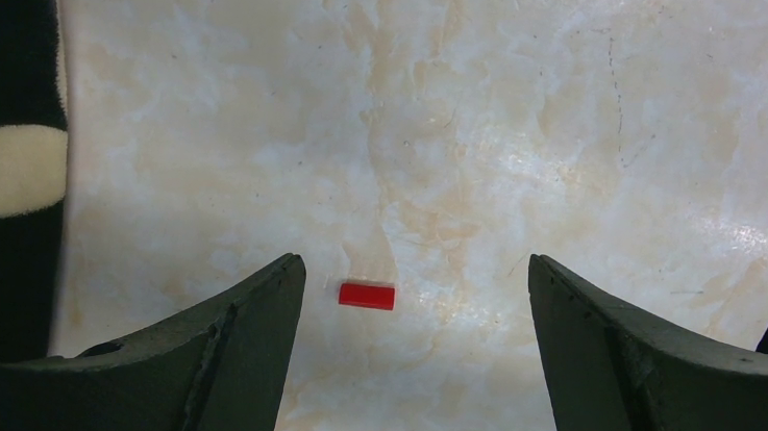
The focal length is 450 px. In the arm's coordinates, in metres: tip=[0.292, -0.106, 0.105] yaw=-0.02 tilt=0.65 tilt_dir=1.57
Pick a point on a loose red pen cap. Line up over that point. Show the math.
Loose red pen cap: pixel (367, 295)
Where the gripper would land: (418, 207)
Offset right in the picture ~ -0.028 m
Offset up in the picture ~ -0.049 m
Picture right, in the arm's axes = (cos(yaw), sin(yaw)) = (cos(-0.02), sin(-0.02)) = (1.000, -0.020)
Picture up, in the arm's axes = (-sin(yaw), cos(yaw)) = (0.020, 1.000)
Move = offset right * picture right + offset up * picture up = -0.028 * (1.000, -0.020) + (-0.049) * (0.020, 1.000) = (-0.029, -0.048) m
New position = tip + move = (0.292, -0.106) + (-0.029, -0.048) = (0.263, -0.154) m
Distance to move = sqrt((-0.029)**2 + (-0.048)**2) = 0.056 m
Lined up before moving (within 0.02 m)? 0.056 >= 0.02, so no
